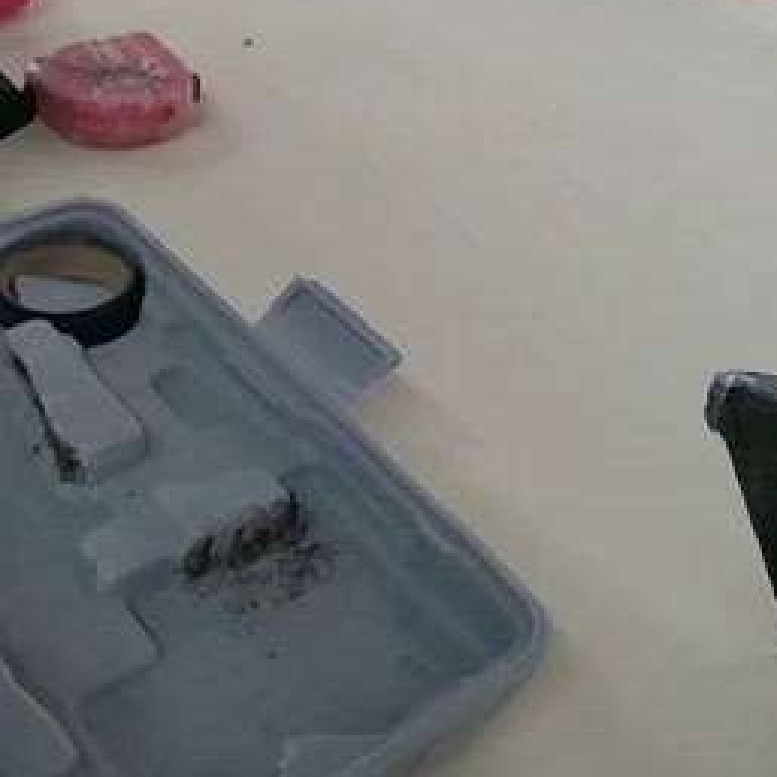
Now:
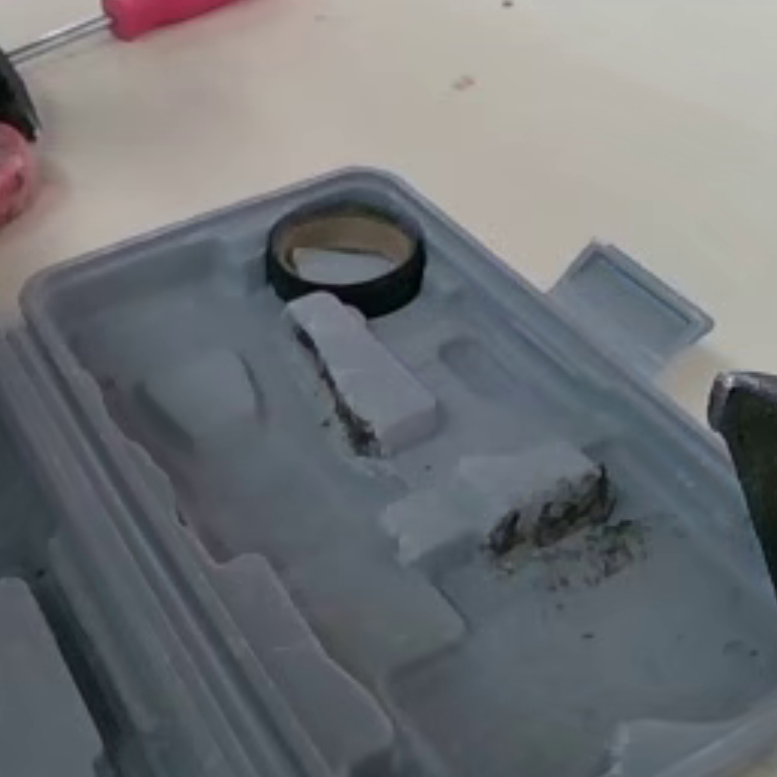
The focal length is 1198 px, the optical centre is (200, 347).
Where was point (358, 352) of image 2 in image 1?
[71, 380]
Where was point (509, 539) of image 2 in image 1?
[203, 563]
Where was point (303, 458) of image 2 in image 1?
[10, 484]
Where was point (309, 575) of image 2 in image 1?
[6, 602]
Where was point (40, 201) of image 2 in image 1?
out of view
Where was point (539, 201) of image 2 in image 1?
[262, 234]
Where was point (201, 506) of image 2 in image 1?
out of view
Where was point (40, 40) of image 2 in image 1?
out of view
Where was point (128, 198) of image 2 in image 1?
out of view
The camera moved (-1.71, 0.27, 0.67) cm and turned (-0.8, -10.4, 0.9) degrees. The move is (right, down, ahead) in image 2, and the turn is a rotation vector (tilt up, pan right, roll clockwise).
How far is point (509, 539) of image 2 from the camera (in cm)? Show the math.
Match in image 1: (203, 563)
Lens distortion: small
Corrected for the turn = (203, 563) rotated by (0.8, 10.4, -0.9) degrees = (426, 548)
Disparity in x = 426 - 509 = -83 px
Pixels from centre = 426 - 200 = 226 px
Depth = (focal length * move right - pixels from centre * move ahead) / disparity = (1198 * (-1.71) - 226 * 0.67) / (-83) = (-2048.58 - 151.42) / (-83) = -2200 / (-83) = 26.5 cm
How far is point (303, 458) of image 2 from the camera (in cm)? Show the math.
Match in image 1: (10, 484)
Lens distortion: small
Corrected for the turn = (10, 484) rotated by (0.8, 10.4, -0.9) degrees = (231, 467)
Disparity in x = 231 - 303 = -72 px
Pixels from centre = 231 - 200 = 31 px
Depth = (focal length * move right - pixels from centre * move ahead) / disparity = (1198 * (-1.71) - 31 * 0.67) / (-72) = (-2048.58 - 20.77) / (-72) = -2069.35 / (-72) = 28.7 cm
